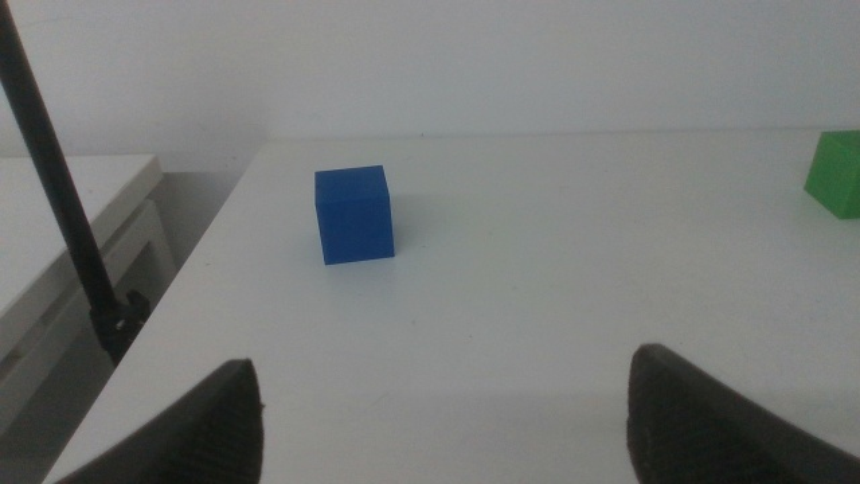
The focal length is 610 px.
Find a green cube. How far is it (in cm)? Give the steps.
Position in the image: (837, 171)
Opposite edges: (831, 132), (831, 213)
Apparent span = 213 − 132 = 81 px
Physical span ≈ 6.4 cm
Depth = focal length × physical span / apparent span = 610 × 6.4 / 81 = 48.2 cm
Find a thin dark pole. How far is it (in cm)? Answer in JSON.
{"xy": [61, 202], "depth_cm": 44.3}
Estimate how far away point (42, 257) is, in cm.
46.6
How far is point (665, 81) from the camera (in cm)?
60.9
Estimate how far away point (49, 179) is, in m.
0.43
